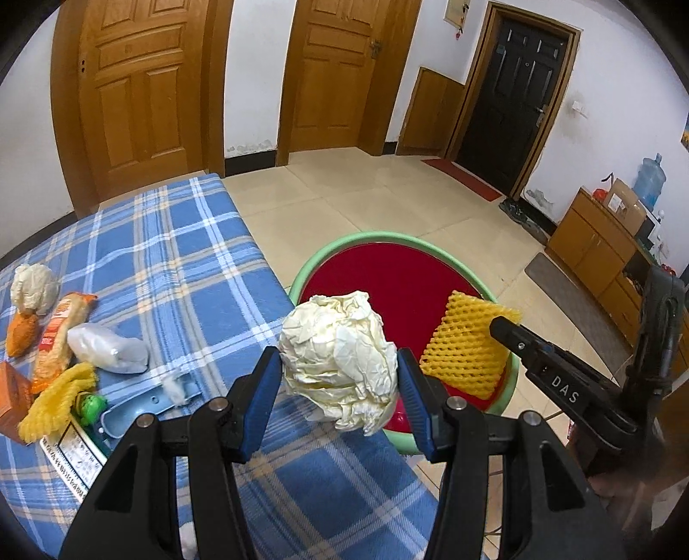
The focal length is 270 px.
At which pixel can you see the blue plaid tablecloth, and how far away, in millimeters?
(172, 258), 215 millimeters

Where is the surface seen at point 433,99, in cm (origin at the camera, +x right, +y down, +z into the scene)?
(83.6, -167.5, 185.9)

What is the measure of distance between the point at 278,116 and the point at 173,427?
169.3 cm

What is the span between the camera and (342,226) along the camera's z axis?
1.256m

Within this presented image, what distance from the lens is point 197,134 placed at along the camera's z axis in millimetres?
1264

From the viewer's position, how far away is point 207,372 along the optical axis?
0.157 metres

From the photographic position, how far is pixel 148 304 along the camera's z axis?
0.178m

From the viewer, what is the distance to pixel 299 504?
0.112 meters

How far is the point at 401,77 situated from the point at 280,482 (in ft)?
7.473

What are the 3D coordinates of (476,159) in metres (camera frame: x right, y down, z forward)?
(1.398, -1.303, 2.262)

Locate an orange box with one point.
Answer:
[10, 402]

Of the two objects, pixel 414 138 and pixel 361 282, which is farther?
pixel 414 138

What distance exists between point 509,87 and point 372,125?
4.879 feet

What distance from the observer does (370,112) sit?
1.850 m

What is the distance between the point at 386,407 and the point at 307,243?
1.064 m

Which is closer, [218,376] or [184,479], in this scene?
[184,479]

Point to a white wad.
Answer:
(32, 286)

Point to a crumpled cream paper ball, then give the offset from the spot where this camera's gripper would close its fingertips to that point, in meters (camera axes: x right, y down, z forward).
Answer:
(338,357), offset (-0.001, -0.007, -0.033)

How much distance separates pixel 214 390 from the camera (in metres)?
0.149

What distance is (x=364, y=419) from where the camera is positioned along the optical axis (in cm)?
10.4

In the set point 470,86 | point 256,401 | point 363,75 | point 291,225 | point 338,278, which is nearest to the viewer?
point 256,401

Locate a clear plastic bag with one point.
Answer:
(105, 349)

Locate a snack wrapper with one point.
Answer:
[58, 336]
